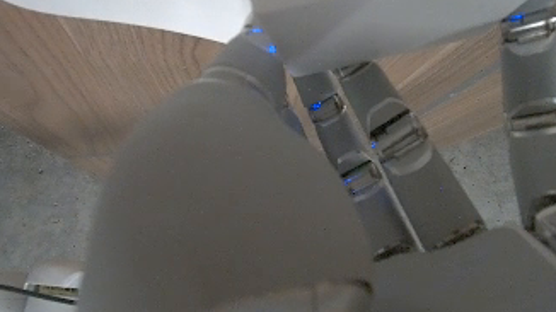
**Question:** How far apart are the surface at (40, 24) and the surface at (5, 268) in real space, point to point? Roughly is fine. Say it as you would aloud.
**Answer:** sixty-two centimetres

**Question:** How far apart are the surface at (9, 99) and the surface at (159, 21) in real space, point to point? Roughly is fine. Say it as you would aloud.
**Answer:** twenty centimetres

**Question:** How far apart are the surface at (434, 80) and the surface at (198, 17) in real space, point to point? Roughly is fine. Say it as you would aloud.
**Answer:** twenty-eight centimetres

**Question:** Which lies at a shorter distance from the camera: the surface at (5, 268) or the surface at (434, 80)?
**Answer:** the surface at (434, 80)

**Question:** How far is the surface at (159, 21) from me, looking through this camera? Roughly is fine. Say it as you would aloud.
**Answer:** nineteen centimetres

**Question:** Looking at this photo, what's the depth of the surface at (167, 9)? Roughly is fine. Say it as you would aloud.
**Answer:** nineteen centimetres

